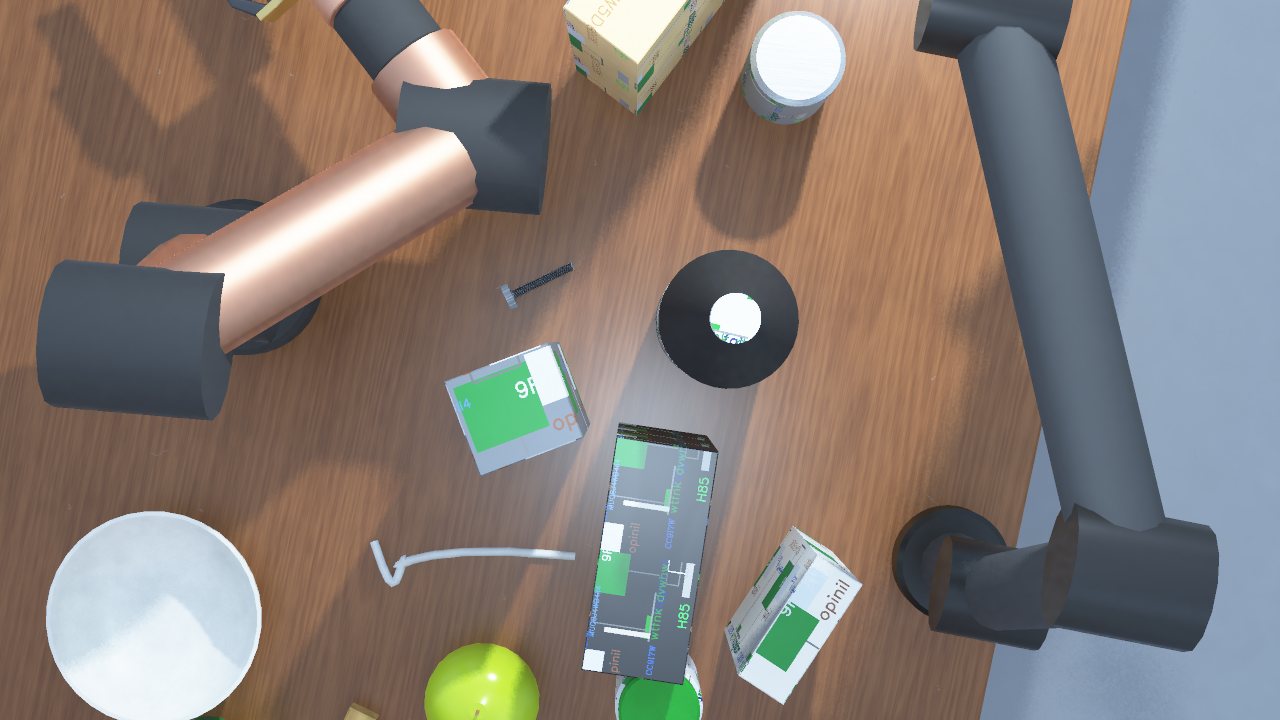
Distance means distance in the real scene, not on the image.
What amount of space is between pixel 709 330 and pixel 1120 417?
0.30 meters

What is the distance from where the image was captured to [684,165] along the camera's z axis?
145.2cm

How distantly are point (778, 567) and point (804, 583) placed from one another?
13.2 centimetres

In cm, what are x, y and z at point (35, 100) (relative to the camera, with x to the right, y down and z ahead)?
(-45.4, -19.5, 144.9)

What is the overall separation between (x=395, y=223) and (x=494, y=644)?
363mm

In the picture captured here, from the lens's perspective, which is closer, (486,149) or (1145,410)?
(486,149)

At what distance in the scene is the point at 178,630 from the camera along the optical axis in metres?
1.45

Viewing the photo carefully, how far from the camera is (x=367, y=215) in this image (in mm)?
1202

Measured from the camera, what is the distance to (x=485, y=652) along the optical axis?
140.1 cm

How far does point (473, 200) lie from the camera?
1.27 m

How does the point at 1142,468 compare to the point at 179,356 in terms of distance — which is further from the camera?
the point at 179,356

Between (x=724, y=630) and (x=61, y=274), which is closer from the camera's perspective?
(x=61, y=274)

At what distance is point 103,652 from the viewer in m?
1.44

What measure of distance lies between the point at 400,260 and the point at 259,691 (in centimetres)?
34.2

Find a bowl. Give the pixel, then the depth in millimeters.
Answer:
(153, 617), 1451 millimeters

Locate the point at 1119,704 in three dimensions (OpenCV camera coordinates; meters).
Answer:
(0.532, 0.383, 2.145)

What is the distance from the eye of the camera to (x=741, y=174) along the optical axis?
1452mm

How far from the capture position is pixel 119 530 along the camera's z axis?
4.675 ft
